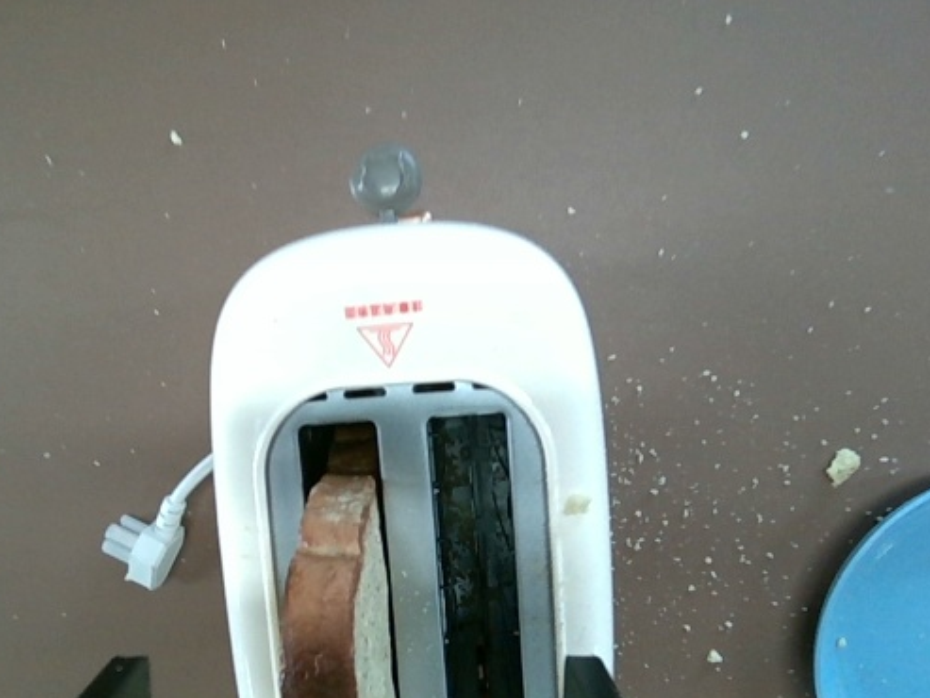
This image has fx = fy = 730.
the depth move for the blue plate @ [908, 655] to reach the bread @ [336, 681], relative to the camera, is closer
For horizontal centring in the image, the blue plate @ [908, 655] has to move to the left.
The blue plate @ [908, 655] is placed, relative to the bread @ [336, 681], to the right in this shot.
